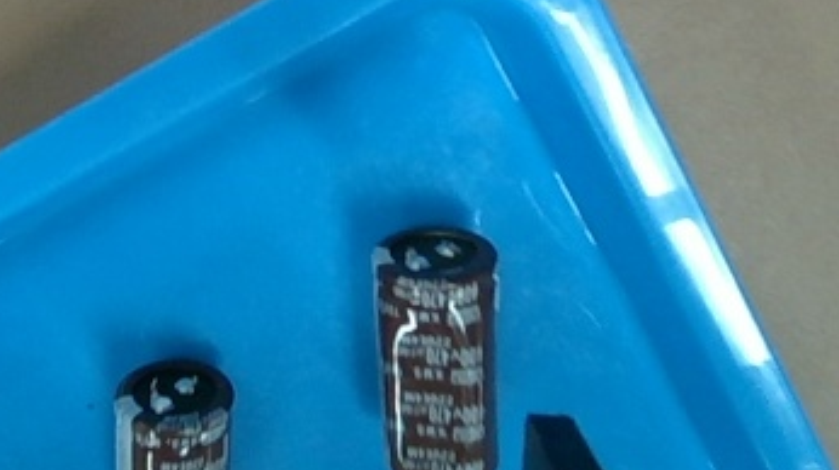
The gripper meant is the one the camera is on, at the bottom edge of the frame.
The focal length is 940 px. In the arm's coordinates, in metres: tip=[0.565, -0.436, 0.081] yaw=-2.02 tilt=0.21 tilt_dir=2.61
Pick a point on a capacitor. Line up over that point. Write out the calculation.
Capacitor: at (170, 403)
Going straight down, the gripper lands at: (270, 256)
Offset right in the image ≈ -0.025 m
Offset up in the image ≈ -0.031 m
Image right, in the arm's axes = (cos(yaw), sin(yaw)) = (cos(-2.02), sin(-2.02)) = (-0.434, -0.901)
Image up, in the arm's axes = (-sin(yaw), cos(yaw)) = (0.901, -0.434)
Move = offset right * image right + offset up * image up = -0.025 * (-0.434, -0.901) + (-0.031) * (0.901, -0.434) = (-0.017, 0.036) m
Goal = tip + move = (0.565, -0.436) + (-0.017, 0.036) = (0.548, -0.400) m
Distance to move = sqrt((-0.017)^2 + 0.036^2) = 0.040 m
Lined up before moving (within 0.02 m)? 0.040 >= 0.02, so no
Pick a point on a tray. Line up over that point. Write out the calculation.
Tray: at (435, 81)
Going straight down, the gripper lands at: (270, 256)
Offset right in the image ≈ 0.042 m
Offset up in the image ≈ 0.047 m
Image right, in the arm's axes = (cos(yaw), sin(yaw)) = (cos(-2.02), sin(-2.02)) = (-0.434, -0.901)
Image up, in the arm's axes = (-sin(yaw), cos(yaw)) = (0.901, -0.434)
Move = offset right * image right + offset up * image up = 0.042 * (-0.434, -0.901) + 0.047 * (0.901, -0.434) = (0.024, -0.058) m
Goal = tip + move = (0.565, -0.436) + (0.024, -0.058) = (0.589, -0.494) m
Distance to move = sqrt(0.024^2 + (-0.058)^2) = 0.063 m
Lined up before moving (within 0.02 m)? 0.063 >= 0.02, so no
